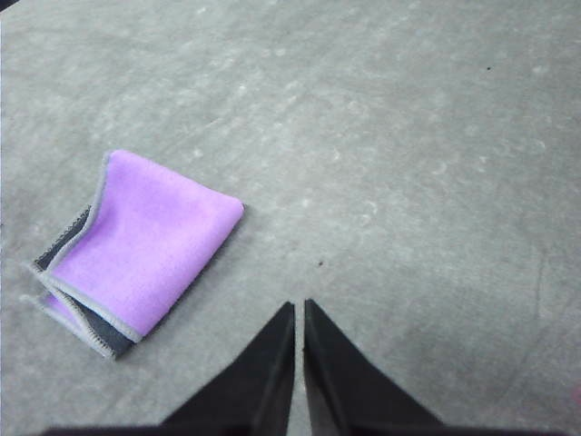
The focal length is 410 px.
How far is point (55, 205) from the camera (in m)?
0.38
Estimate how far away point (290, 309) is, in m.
0.12
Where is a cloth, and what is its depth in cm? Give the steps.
Location: (137, 246)
Endpoints: (71, 331), (181, 175)
Apparent size = √((181 - 71)² + (331 - 175)²) = 191 px
Actual size ≈ 13.2 cm
Depth = focal length × actual size / apparent size = 410 × 13.2 / 191 = 28.3 cm
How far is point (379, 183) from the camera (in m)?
0.31
